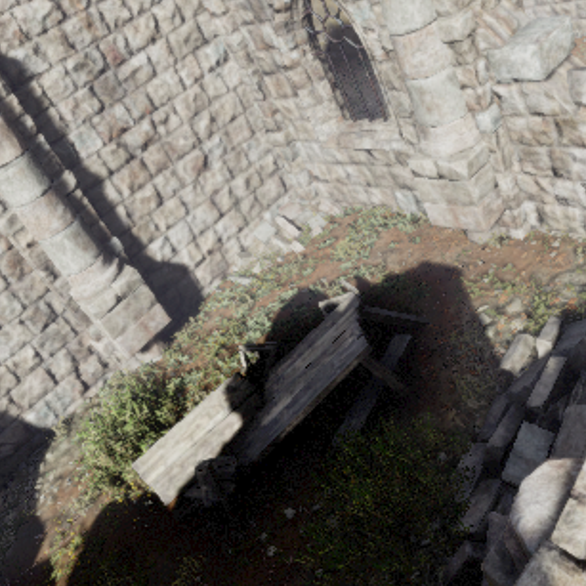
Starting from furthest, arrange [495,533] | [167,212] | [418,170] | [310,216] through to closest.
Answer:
1. [310,216]
2. [167,212]
3. [418,170]
4. [495,533]

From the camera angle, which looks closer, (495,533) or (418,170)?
(495,533)

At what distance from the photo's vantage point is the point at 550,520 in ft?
12.8

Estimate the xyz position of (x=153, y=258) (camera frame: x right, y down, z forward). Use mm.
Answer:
(-2546, -667, 11045)

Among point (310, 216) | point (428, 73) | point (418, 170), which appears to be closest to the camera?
point (428, 73)

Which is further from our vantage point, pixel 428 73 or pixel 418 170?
pixel 418 170

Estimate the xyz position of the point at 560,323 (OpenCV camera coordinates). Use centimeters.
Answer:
(321, 34, 745)

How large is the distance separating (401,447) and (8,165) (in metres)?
6.57

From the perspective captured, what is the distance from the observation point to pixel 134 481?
8.80 metres

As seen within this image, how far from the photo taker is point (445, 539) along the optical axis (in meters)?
6.03

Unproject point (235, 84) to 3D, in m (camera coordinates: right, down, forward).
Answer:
(-1.08, -3.93, 11.19)

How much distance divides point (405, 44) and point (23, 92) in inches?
223

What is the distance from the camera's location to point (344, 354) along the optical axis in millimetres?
7465

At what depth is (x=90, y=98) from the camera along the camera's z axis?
31.6ft

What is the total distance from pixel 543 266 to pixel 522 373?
1.98 meters

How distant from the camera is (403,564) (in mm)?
5638

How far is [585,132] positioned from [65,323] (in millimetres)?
8320

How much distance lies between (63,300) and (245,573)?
17.4 feet

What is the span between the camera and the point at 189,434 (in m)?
8.30

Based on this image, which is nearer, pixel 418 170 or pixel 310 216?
pixel 418 170

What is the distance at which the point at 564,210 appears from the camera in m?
8.51

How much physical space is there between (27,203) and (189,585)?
566 centimetres

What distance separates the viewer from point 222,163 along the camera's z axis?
37.5 ft
